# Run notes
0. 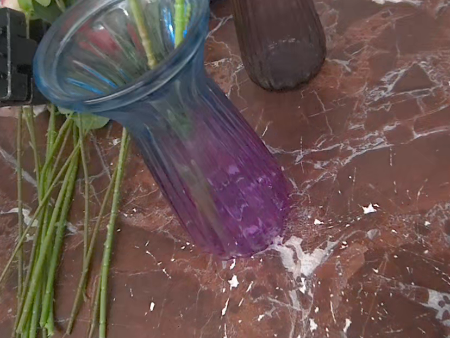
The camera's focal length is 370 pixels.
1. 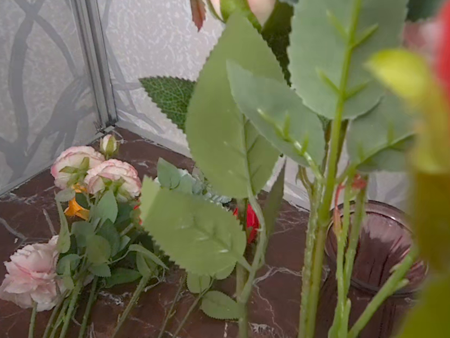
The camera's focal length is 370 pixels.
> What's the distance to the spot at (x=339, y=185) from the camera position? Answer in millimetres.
131
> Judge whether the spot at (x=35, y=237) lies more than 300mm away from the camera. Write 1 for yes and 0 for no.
1
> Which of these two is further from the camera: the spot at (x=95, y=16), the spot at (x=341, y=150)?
spot at (x=95, y=16)
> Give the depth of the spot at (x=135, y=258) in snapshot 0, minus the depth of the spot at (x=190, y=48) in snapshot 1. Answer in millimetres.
-264
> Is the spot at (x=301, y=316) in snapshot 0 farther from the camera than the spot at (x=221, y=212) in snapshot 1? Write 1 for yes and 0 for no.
1
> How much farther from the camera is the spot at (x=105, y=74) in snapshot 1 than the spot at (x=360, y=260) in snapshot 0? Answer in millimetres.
497
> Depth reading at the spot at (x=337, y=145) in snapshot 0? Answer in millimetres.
380
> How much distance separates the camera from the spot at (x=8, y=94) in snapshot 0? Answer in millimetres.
317
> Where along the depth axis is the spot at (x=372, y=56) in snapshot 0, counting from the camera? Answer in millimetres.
423
